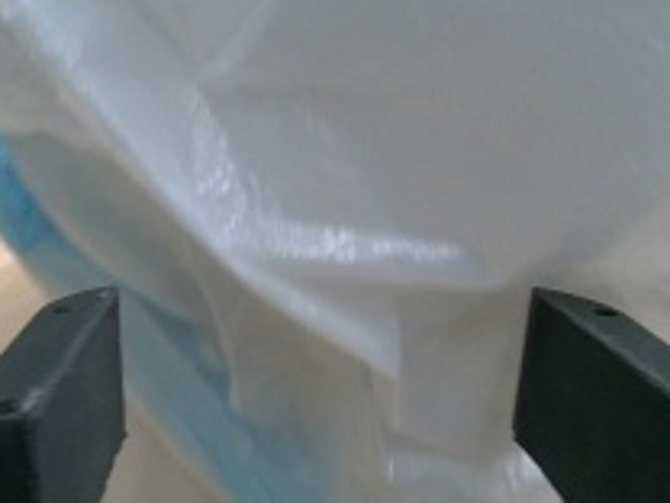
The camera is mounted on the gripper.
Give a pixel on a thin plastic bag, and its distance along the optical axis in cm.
x=417, y=195, 9.5 cm
